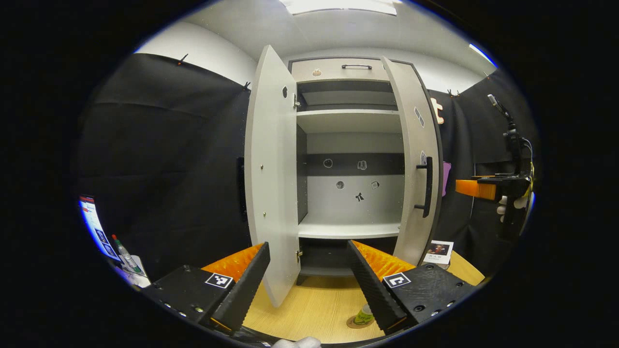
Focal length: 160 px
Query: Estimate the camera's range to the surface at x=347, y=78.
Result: About 17.3 in.
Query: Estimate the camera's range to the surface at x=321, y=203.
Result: About 29.8 in.
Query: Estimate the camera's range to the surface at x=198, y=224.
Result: About 28.0 in.
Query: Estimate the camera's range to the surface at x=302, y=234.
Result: About 19.6 in.
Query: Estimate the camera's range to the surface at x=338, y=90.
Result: About 21.0 in.
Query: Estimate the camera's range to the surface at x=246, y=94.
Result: About 41.6 in.
